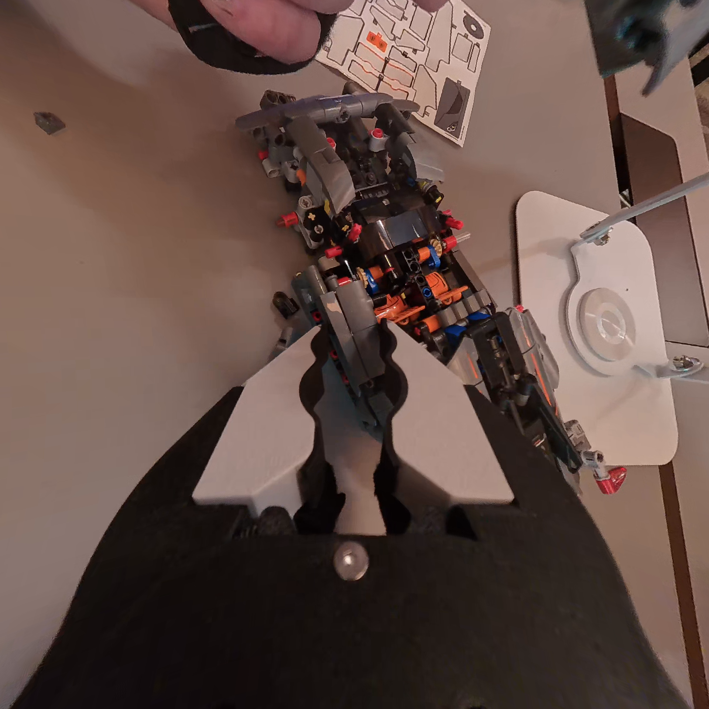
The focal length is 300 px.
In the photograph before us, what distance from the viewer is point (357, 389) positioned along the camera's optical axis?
0.147 m

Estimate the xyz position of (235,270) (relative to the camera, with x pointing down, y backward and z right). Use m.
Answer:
(-0.049, -0.172, -0.069)

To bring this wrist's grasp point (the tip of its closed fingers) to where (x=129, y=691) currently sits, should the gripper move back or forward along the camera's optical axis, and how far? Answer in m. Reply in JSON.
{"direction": "back", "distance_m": 0.115}

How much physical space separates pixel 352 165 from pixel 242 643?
0.195 metres

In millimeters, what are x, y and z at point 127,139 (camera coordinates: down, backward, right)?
(-119, -165, -126)

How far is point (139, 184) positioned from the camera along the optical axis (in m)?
0.163

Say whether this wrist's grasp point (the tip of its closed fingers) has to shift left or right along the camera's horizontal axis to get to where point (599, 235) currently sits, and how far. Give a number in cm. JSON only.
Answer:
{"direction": "right", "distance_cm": 19.6}

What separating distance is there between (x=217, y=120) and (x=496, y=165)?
21.7 cm

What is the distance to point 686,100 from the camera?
0.379 metres

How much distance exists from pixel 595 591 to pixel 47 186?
251 millimetres

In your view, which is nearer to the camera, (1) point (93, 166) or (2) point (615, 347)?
(1) point (93, 166)

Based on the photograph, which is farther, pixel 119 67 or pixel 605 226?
pixel 605 226

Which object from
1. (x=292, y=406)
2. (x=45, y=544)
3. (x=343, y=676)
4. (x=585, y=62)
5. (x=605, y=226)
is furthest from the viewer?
(x=585, y=62)

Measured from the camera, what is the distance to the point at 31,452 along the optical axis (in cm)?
13.1

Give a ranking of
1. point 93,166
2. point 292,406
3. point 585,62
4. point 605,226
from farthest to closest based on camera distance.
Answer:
point 585,62 > point 605,226 > point 93,166 > point 292,406

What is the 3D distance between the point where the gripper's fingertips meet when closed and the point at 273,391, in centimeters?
7.2

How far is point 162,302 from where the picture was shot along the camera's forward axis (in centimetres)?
15.7

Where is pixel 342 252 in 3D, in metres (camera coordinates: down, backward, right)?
(-0.054, -0.158, -0.006)

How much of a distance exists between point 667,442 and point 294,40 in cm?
38.1

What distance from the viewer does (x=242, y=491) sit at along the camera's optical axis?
0.208 ft

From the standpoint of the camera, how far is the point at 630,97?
0.338 metres

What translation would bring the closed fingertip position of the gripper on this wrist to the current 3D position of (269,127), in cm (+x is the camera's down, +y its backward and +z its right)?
(-10.6, -0.6, -4.6)

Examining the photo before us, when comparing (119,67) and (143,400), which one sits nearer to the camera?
(143,400)

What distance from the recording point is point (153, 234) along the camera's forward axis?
16.1cm

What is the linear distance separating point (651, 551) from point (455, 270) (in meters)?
0.275

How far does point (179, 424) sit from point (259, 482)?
0.358 ft

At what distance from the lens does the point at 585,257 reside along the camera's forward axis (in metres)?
0.258
